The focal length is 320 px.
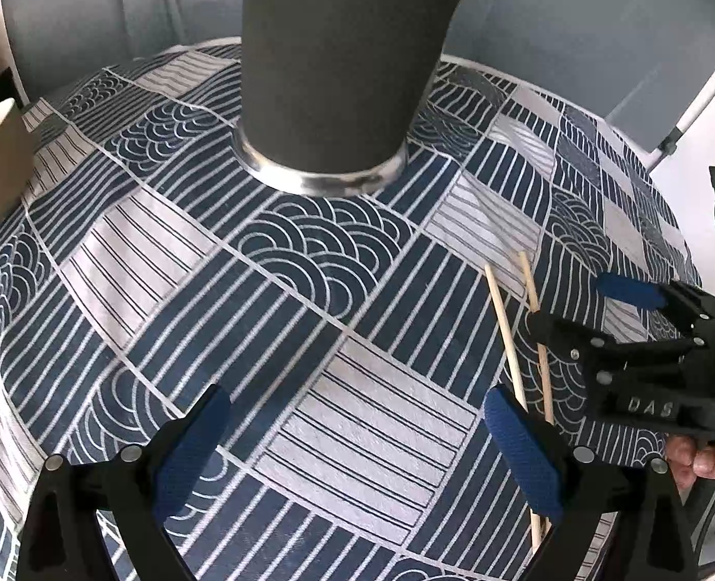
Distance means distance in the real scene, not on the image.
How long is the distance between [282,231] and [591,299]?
0.22 metres

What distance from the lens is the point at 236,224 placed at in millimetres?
152

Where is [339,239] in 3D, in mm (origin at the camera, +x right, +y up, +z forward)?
(-9, 26, 161)

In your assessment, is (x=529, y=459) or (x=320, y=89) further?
(x=320, y=89)

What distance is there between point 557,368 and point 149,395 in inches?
8.36

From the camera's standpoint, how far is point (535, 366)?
0.15m

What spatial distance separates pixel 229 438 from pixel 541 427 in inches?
4.47

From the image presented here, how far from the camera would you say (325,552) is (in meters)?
0.10

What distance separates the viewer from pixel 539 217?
0.684 feet

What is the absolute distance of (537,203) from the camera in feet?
0.71

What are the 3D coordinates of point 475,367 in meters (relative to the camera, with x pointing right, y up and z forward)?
(0.058, -0.038, 0.146)

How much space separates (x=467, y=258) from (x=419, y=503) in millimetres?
131

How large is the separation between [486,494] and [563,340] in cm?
8.3

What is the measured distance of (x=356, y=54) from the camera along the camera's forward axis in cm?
10.3

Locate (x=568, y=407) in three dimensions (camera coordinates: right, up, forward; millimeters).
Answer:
(124, -68, 146)

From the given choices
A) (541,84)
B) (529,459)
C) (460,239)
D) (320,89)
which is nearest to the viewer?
(529,459)

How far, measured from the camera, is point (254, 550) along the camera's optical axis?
0.09 metres

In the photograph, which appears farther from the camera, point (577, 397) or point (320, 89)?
point (577, 397)

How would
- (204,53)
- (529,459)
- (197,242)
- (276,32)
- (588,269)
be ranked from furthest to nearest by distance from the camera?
(204,53) → (588,269) → (197,242) → (276,32) → (529,459)

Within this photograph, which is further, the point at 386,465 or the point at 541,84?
the point at 541,84

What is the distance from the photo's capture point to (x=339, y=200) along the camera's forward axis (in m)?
0.17

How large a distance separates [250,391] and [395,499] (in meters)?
0.08

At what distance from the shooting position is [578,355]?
119 millimetres
